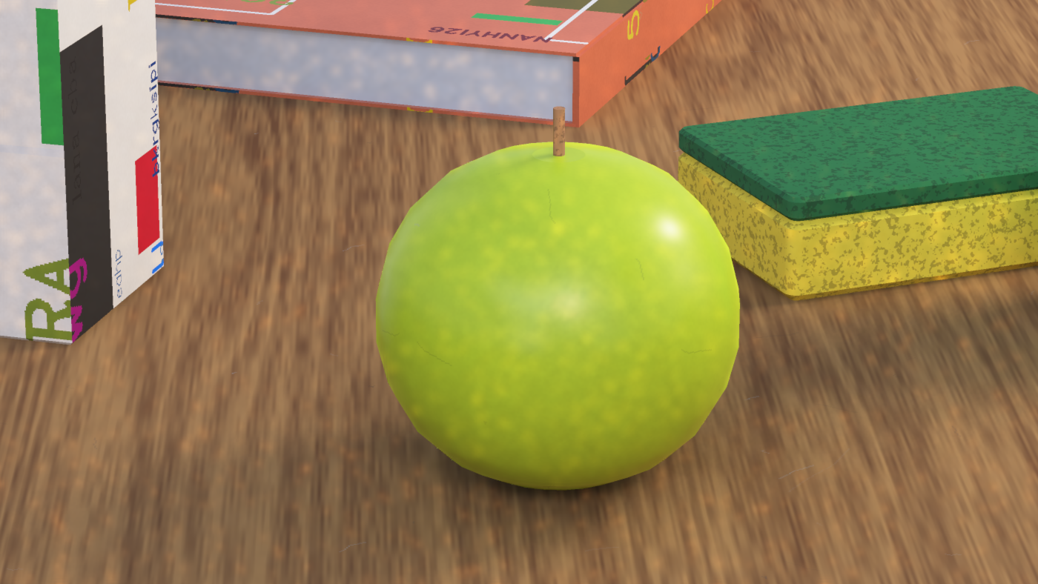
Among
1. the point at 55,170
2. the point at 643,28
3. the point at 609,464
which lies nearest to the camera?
the point at 609,464

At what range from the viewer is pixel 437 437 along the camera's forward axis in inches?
29.06

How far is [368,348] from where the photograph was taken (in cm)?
83.5

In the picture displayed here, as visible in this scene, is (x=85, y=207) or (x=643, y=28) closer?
(x=85, y=207)

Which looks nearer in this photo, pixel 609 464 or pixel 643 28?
pixel 609 464

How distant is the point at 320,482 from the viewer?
75.7 cm

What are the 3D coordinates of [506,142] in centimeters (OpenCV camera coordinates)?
(-0.4, -4.2, 99.2)

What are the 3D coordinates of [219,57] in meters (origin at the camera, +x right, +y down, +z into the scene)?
(-0.088, -0.069, 1.038)

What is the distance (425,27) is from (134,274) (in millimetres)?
183

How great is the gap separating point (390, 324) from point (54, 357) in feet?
0.409

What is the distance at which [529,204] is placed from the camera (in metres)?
0.723

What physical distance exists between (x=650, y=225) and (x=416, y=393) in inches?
2.37

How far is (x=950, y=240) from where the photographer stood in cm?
87.7

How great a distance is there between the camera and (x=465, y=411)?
0.725m

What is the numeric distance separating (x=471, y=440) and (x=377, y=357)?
10.3cm

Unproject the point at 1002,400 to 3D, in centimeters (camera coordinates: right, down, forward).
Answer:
(11.0, 2.5, 80.4)

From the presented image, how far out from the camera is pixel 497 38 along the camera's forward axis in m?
1.013

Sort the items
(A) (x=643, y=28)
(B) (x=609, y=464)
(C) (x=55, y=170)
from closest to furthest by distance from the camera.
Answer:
(B) (x=609, y=464), (C) (x=55, y=170), (A) (x=643, y=28)

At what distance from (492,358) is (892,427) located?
0.378ft

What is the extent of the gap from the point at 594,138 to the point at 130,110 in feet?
0.594

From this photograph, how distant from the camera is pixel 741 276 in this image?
885mm

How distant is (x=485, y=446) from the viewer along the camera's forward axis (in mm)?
729

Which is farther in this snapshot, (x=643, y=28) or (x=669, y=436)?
(x=643, y=28)
